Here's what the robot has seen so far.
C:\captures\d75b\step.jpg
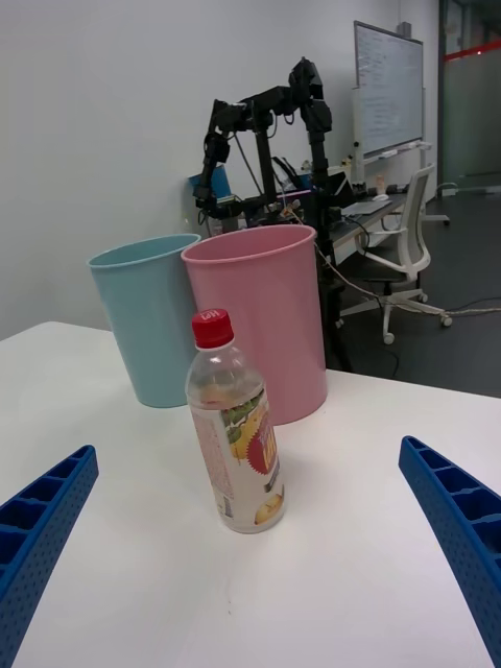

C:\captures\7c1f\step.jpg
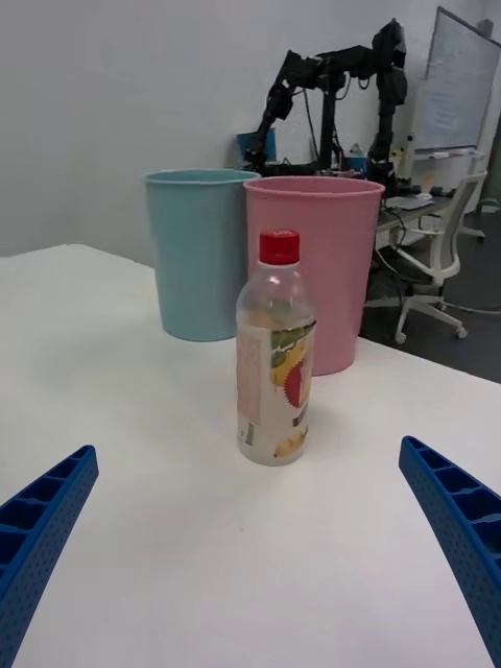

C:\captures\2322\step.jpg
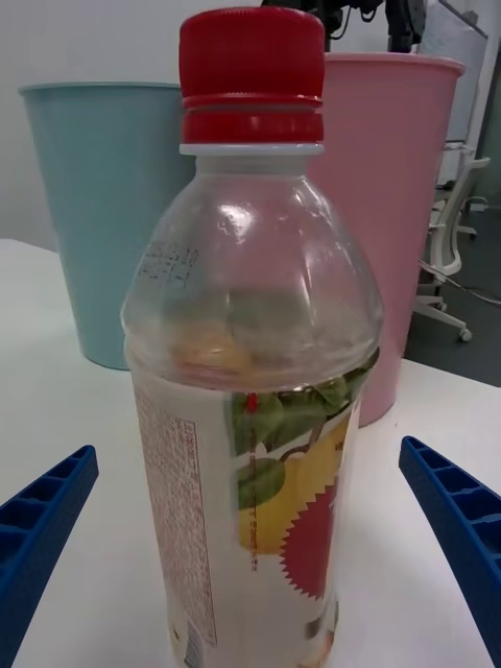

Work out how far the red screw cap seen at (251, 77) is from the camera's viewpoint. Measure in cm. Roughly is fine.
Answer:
8
